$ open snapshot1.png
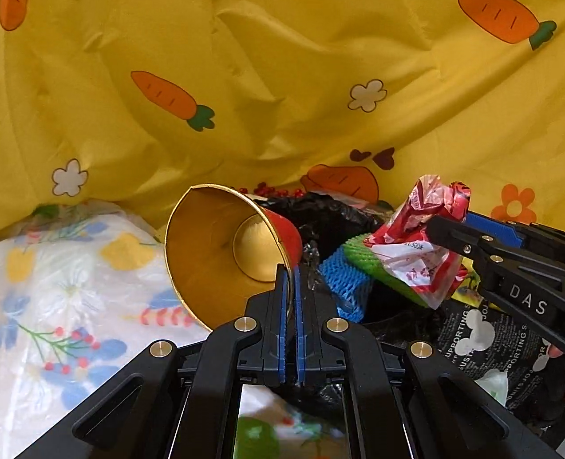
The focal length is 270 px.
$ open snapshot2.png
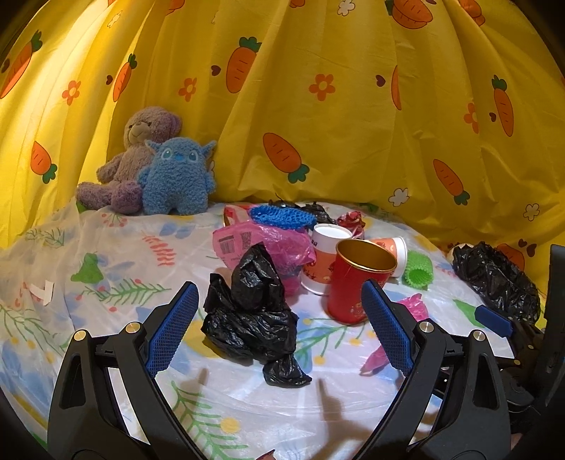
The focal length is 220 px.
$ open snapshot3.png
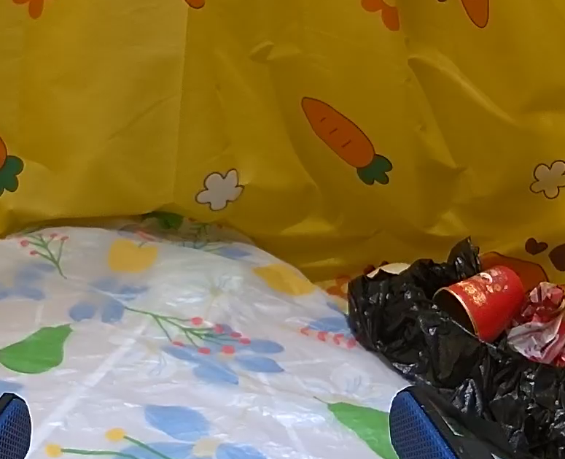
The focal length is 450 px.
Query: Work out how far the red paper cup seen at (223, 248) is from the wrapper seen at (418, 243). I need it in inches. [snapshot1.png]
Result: 5.1 in.
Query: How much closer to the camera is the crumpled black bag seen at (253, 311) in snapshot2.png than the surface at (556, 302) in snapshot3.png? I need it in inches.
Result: 7.8 in.
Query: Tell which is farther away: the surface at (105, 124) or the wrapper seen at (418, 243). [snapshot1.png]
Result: The surface at (105, 124).
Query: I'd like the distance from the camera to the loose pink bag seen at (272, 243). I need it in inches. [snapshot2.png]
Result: 7.9 in.
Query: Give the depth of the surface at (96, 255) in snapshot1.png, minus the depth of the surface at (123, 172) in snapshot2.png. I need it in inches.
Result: -8.0 in.
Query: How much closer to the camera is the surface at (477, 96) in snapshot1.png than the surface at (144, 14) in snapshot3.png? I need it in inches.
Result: 6.8 in.
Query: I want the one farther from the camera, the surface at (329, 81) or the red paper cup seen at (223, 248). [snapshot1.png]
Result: The surface at (329, 81).
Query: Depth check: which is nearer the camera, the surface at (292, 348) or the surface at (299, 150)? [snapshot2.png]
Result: The surface at (292, 348).
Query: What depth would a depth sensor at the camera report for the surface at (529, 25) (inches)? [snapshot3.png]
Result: 18.5 in.
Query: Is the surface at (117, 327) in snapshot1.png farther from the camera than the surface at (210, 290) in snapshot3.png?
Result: No.
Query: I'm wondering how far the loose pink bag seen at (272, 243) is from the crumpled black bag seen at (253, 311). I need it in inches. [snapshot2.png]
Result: 2.6 in.
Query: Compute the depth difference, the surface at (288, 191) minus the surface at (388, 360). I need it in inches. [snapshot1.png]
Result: 18.5 in.
